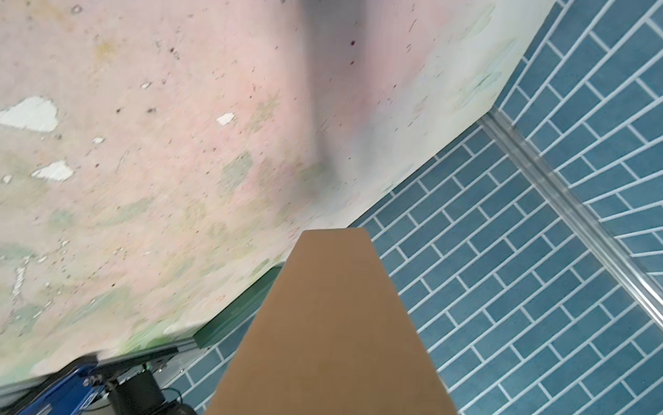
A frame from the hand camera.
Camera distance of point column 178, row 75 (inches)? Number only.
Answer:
7
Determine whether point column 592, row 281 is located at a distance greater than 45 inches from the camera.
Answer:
no
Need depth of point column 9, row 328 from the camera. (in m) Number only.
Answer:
0.24
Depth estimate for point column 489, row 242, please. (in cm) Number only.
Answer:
77
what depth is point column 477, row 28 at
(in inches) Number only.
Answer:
15
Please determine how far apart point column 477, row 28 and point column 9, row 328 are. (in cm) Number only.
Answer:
48
